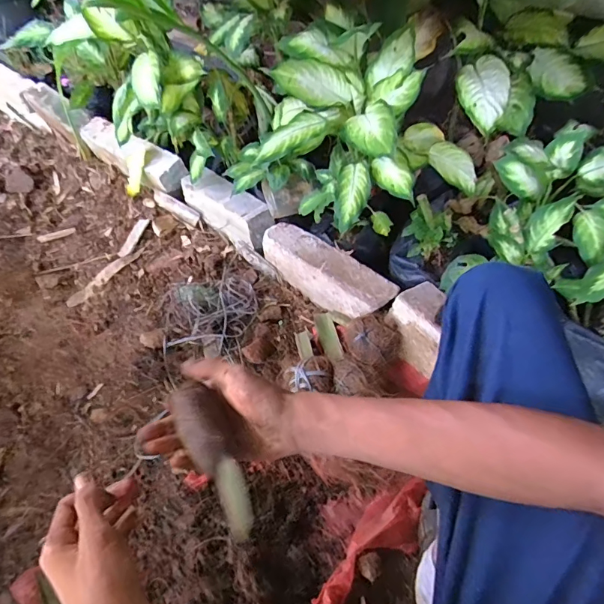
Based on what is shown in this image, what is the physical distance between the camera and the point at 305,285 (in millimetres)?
900

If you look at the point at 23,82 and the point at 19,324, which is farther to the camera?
the point at 23,82

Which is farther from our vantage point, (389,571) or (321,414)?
(389,571)

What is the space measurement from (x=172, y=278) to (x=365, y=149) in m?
0.572

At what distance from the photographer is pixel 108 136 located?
111.8 centimetres

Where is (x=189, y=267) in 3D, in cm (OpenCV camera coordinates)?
(-26.4, -8.0, 99.9)

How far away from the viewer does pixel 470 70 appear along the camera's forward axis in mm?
709

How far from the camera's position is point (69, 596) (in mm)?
307

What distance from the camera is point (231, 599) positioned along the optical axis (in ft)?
1.921

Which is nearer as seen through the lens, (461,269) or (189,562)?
(189,562)

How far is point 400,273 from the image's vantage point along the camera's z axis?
87.4cm

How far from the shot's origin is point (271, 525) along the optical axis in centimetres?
65.9

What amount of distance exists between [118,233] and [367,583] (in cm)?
93.8

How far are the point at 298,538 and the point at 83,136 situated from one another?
1101 mm

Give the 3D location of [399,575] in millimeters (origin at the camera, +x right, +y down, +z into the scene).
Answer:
(145, 405, 632)

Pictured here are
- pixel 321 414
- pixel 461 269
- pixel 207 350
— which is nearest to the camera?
pixel 321 414

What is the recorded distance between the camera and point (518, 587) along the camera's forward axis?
0.358 meters

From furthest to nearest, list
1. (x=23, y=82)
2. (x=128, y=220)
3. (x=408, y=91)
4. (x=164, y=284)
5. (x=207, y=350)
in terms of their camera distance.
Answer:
(x=23, y=82)
(x=128, y=220)
(x=164, y=284)
(x=207, y=350)
(x=408, y=91)

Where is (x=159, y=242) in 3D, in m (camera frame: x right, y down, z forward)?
(-0.349, -0.146, 1.045)

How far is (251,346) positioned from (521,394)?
55.7 centimetres

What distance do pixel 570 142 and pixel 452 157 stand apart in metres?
0.171

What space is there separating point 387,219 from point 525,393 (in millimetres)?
489

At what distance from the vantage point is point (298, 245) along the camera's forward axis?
2.869 ft
